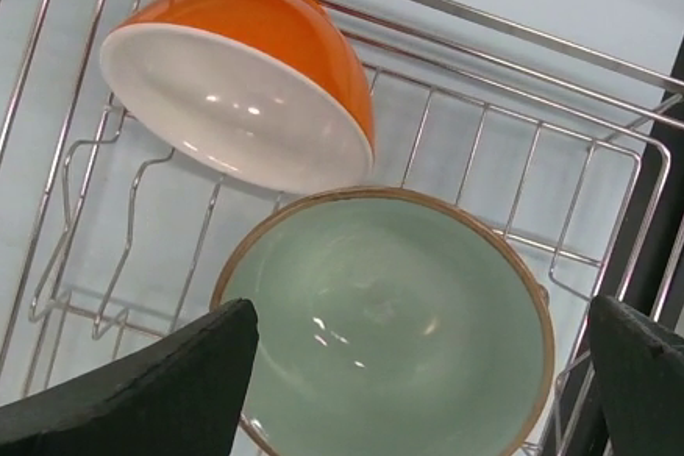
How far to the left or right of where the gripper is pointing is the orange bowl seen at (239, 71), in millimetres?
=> 71 mm left.
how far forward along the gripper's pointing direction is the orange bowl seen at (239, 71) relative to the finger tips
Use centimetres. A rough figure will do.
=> 12 cm.
